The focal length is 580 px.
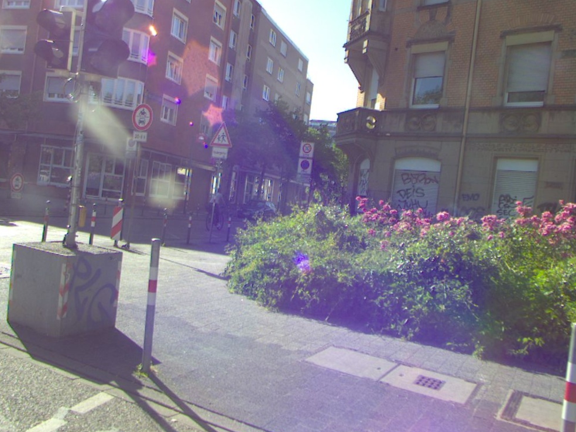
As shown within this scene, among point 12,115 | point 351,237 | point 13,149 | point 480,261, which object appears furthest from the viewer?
point 13,149

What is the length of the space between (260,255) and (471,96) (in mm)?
12527

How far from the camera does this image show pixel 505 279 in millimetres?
7685

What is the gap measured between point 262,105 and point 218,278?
47994mm

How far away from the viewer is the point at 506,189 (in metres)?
18.2

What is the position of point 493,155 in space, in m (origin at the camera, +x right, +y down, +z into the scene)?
(6.20, -1.79, 18.26)

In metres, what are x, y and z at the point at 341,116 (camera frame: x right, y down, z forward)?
(2.00, -3.66, 22.33)

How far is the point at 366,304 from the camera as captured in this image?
747 cm

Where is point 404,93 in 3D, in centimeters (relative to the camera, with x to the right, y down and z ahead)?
(396, -406, 2025)

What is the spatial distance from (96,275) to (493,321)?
4.51 metres

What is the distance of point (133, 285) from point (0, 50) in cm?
3215

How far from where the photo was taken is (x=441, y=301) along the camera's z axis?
23.6 ft

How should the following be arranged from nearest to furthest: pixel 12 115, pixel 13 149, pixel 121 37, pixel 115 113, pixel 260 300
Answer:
pixel 121 37 → pixel 260 300 → pixel 12 115 → pixel 115 113 → pixel 13 149

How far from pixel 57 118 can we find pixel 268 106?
2017cm

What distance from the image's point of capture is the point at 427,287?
753cm

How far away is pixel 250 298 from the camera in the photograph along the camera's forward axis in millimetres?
8226

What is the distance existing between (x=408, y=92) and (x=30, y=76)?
2387 cm

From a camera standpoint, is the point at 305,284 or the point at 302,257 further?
the point at 302,257

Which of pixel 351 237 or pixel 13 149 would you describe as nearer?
pixel 351 237

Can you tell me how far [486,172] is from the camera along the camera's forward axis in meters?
18.4

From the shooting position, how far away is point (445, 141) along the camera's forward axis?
19.2 meters

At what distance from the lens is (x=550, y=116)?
17232mm

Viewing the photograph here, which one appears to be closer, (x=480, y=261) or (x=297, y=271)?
(x=480, y=261)
